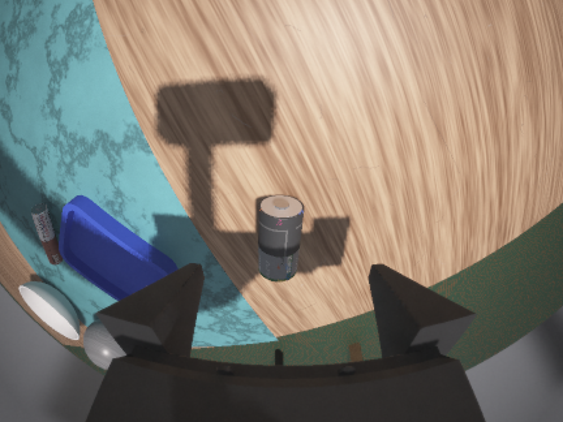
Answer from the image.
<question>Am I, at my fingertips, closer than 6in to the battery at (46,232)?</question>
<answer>no</answer>
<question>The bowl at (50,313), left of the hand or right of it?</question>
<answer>For the bowl at (50,313), it's left.</answer>
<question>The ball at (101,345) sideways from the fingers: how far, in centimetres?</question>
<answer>My estimate is 20.4cm to the left.</answer>
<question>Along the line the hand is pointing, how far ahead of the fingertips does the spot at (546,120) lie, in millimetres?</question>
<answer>Roughly 53mm ahead of the tips.</answer>
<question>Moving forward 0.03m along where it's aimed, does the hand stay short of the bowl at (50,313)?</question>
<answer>yes</answer>
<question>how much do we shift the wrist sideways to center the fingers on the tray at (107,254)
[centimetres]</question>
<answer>Roughly 15.7cm to the left.</answer>
